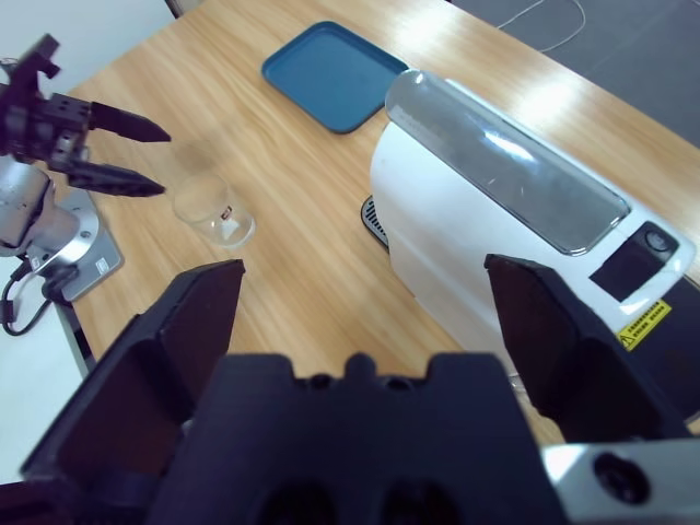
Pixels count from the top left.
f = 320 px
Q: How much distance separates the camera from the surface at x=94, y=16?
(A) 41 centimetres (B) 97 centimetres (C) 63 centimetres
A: C
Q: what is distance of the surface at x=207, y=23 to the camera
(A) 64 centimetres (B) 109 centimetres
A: A
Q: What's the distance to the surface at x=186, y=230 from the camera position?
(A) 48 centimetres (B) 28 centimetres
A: A
